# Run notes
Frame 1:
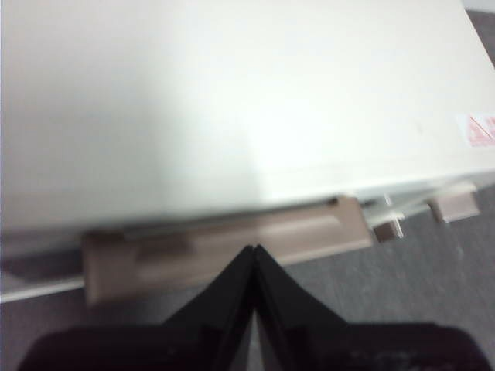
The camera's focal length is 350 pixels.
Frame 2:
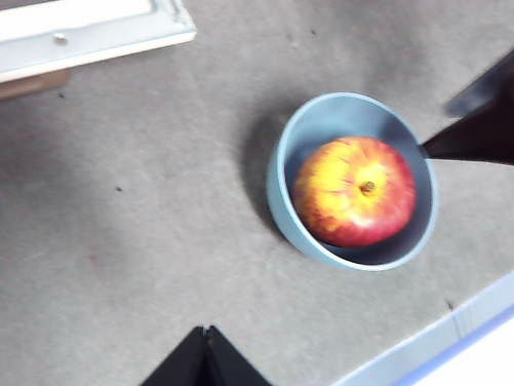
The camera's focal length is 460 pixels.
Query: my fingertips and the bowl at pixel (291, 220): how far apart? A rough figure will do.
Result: 173 mm
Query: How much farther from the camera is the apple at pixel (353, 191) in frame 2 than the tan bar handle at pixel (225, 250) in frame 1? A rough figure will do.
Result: 133 mm
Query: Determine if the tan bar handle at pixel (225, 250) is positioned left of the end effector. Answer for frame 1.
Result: yep
